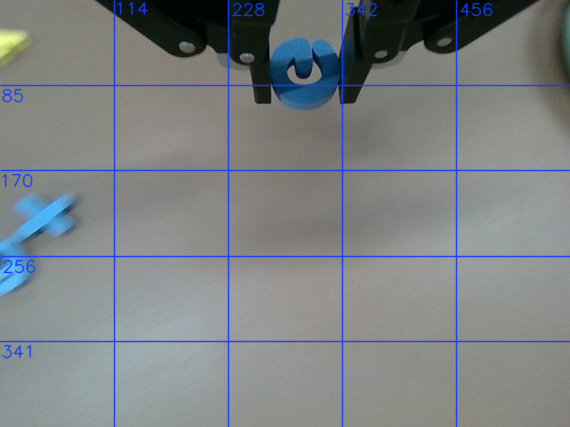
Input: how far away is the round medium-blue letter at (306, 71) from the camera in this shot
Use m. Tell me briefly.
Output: Close to 0.153m.
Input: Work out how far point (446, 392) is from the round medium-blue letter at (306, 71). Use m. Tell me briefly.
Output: It's about 0.229m.
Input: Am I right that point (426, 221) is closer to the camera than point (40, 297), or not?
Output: no
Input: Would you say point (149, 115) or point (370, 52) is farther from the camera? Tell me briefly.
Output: The more distant is point (149, 115).
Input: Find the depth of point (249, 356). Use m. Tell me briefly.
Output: Point (249, 356) sits about 0.228m away.
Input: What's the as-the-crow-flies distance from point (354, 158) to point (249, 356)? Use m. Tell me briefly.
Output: Around 0.162m.
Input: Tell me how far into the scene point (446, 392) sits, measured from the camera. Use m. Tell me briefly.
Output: About 0.235m from the camera.
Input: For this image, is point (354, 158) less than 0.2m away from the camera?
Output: no
